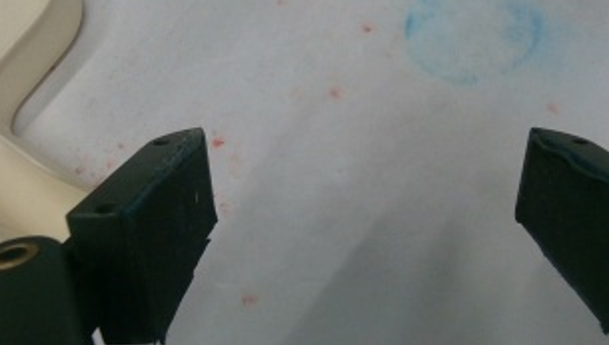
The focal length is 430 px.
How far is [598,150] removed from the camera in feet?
0.28

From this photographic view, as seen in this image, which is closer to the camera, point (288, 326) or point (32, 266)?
point (32, 266)

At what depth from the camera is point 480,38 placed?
0.14m

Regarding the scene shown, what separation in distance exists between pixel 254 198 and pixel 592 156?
0.326 ft

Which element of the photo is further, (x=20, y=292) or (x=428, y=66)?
(x=428, y=66)

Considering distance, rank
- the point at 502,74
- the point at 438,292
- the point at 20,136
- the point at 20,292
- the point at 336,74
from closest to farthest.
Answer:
1. the point at 20,292
2. the point at 438,292
3. the point at 502,74
4. the point at 336,74
5. the point at 20,136

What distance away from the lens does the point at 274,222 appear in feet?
0.46

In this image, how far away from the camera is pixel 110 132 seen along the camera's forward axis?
0.590ft

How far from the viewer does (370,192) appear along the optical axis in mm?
135

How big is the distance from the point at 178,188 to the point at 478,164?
0.283ft

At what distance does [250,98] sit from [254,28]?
0.03 metres

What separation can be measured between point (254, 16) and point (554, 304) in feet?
0.49

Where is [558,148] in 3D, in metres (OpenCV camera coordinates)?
(0.053, -0.005, 0.086)

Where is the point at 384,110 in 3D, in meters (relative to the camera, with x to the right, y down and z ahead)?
(0.027, -0.021, 0.145)

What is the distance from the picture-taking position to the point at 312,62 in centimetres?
16.2

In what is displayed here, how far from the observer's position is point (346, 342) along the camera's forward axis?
4.69 inches

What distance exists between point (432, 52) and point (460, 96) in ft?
0.07

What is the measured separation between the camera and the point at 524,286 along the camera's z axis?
0.11 m

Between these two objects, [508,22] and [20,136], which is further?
[20,136]

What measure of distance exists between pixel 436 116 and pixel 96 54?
0.15 m

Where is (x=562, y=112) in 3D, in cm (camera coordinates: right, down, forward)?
(7.8, -1.8, 12.5)

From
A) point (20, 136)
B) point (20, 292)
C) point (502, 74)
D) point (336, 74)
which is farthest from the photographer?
point (20, 136)

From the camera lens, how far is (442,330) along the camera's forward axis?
11.2 cm
